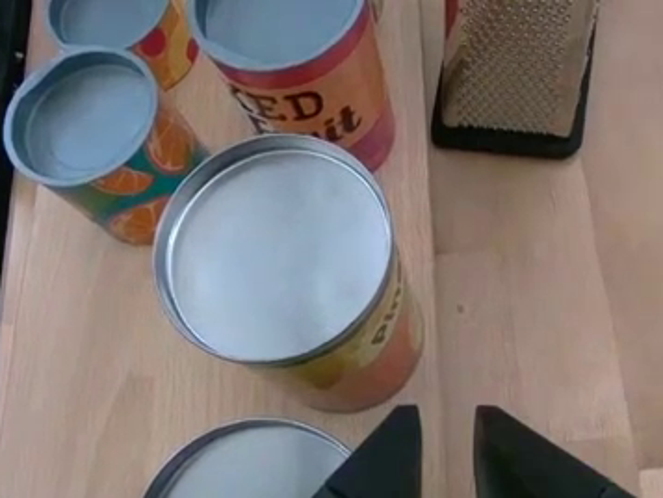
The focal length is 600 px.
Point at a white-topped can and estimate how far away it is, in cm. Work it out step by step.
Pixel: (281, 285)
Edges: (167, 316), (395, 247)
Size in pixels = √((395 - 167)² + (316 - 247)²) = 238 px
Actual size ≈ 6.5 cm
Depth = focal length × actual size / size in pixels = 600 × 6.5 / 238 = 16.4 cm
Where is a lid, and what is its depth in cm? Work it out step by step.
Pixel: (78, 119)
Edges: (16, 167), (145, 67)
Size in pixels = √((145 - 16)² + (167 - 67)²) = 163 px
Actual size ≈ 6.4 cm
Depth = focal length × actual size / size in pixels = 600 × 6.4 / 163 = 23.6 cm
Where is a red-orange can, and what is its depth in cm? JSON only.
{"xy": [290, 49], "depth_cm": 20.5}
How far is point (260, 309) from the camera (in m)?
0.16
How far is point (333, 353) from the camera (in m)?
0.16
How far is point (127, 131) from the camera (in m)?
0.24
